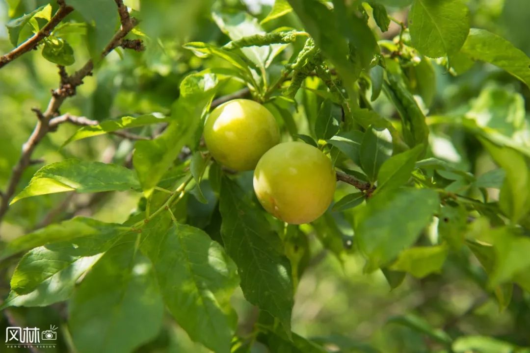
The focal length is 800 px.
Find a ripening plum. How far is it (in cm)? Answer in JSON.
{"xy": [295, 182], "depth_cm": 30.6}
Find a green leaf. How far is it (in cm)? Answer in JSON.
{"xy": [256, 254], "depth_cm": 33.8}
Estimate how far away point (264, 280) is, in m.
0.330
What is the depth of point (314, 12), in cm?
26.7
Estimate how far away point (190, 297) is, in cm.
28.5
